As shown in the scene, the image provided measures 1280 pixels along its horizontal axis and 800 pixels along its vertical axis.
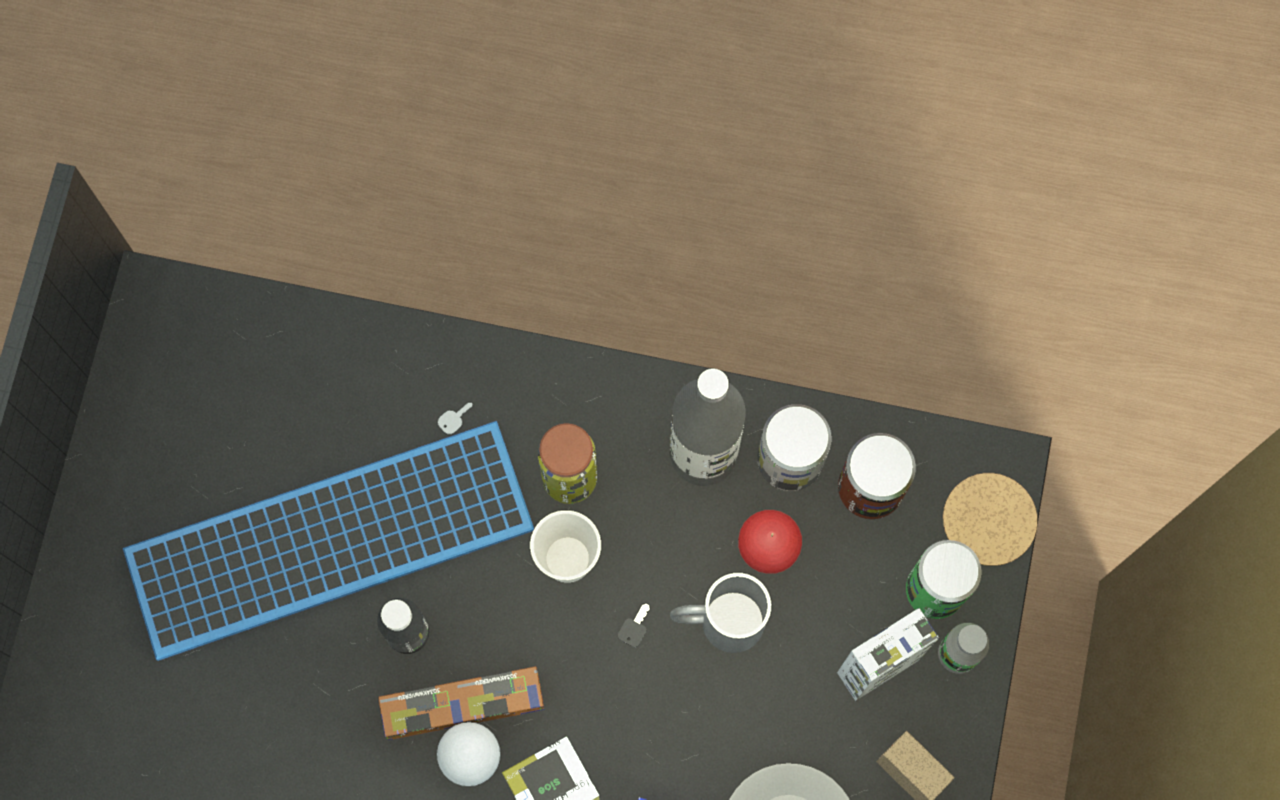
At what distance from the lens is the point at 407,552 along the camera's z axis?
8.096 feet

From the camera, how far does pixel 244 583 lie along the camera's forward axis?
245.8 centimetres

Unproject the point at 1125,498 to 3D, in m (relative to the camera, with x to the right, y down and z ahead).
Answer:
(0.709, 0.144, 3.276)

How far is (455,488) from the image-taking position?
248.3 cm

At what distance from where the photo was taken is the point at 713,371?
222.3 centimetres

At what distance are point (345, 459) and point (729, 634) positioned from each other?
0.486 metres

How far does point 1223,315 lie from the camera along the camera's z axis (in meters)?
3.346

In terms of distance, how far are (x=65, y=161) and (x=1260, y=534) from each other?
192.1 cm

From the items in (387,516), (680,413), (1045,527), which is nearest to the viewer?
(680,413)

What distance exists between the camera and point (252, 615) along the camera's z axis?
96.32 inches

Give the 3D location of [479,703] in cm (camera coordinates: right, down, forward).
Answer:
(-17.2, 32.5, 240.4)

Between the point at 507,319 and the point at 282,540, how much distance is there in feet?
3.070

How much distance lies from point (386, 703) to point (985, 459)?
716 mm

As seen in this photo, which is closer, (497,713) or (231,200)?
(497,713)

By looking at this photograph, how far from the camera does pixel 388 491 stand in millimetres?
2482

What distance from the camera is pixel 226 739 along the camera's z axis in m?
2.430

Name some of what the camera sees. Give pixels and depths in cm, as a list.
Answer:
- bottle (963, 648): 235.1 cm
